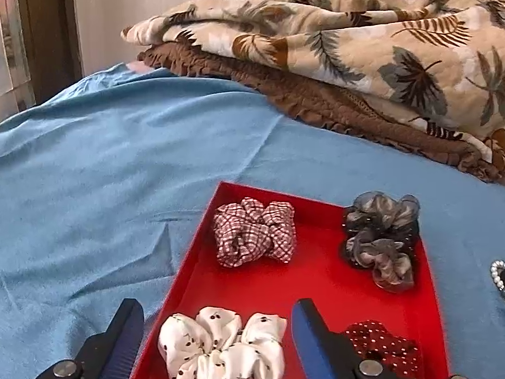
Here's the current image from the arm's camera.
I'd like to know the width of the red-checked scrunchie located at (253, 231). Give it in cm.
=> 8.2 centimetres
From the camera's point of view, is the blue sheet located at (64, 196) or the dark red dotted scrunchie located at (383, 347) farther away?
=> The blue sheet
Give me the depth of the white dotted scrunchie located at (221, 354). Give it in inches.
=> 7.5 inches
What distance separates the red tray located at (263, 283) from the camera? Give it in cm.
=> 29.5 centimetres
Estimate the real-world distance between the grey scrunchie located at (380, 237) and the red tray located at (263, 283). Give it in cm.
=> 12.7 centimetres
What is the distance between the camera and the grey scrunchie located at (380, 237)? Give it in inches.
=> 11.5 inches
